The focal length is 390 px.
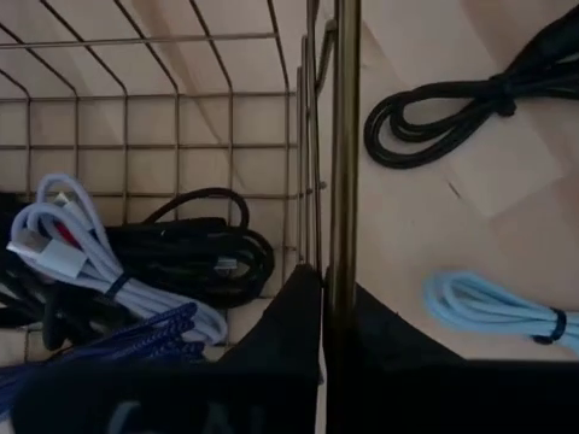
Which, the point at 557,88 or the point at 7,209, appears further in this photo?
the point at 7,209

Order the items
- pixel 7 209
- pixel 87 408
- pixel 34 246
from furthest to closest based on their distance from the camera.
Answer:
pixel 7 209 → pixel 34 246 → pixel 87 408

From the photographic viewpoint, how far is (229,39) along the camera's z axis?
6.76 inches

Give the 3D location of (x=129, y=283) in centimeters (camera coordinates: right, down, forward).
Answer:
(-7.2, 3.0, 17.4)

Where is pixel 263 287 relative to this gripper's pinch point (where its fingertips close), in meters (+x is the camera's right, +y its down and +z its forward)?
(-0.022, 0.014, 0.077)

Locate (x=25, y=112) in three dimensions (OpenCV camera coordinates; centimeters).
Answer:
(-13.4, -5.3, 19.7)

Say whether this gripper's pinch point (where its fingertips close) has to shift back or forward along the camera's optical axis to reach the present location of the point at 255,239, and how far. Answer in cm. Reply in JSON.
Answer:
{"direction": "forward", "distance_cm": 7.2}

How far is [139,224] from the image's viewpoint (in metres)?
0.184

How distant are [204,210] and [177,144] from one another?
0.113 ft

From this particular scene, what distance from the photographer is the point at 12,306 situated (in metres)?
0.190

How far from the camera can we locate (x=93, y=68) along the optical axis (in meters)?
0.193

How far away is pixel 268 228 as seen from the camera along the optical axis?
18.6 cm

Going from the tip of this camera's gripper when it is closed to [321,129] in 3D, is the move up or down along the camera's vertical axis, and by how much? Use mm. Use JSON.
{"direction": "up", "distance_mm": 60}

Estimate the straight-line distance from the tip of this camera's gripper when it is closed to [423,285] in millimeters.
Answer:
87

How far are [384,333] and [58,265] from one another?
0.155 metres

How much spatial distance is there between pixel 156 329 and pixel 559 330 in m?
0.178

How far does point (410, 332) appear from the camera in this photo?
0.069m

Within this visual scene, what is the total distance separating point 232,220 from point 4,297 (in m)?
0.119

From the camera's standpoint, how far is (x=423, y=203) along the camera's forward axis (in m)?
0.179

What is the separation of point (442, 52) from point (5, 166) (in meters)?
0.222

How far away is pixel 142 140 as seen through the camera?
19.1 centimetres

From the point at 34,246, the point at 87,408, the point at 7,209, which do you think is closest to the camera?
the point at 87,408

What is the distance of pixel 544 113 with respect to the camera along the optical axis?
0.174 meters

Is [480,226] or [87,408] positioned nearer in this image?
[87,408]

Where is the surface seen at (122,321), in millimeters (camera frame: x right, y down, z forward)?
(-80, 50, 186)

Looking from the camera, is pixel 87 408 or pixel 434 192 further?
pixel 434 192

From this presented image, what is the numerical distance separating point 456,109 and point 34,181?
0.209 meters
